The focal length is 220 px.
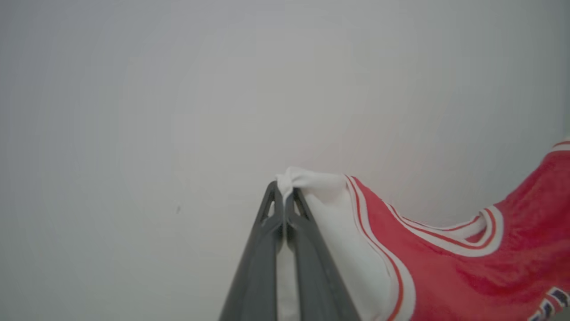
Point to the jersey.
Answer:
(445, 271)

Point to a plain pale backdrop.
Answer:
[177, 89]

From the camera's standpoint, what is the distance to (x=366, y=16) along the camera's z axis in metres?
0.357

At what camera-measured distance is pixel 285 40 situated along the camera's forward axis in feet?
1.122
